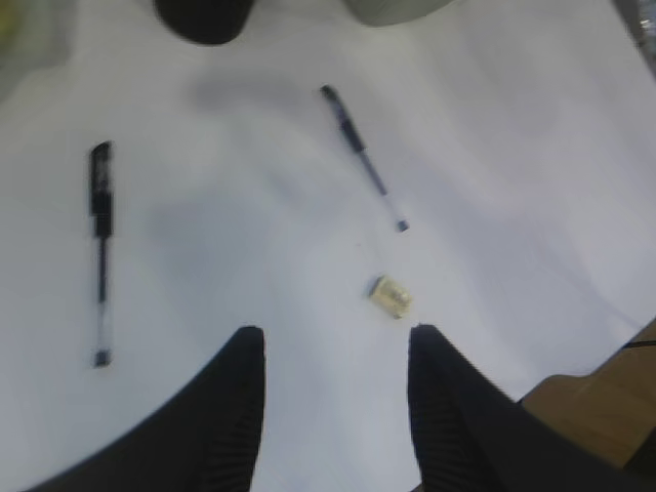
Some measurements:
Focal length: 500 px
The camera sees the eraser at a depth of 17 inches.
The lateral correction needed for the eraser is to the right.
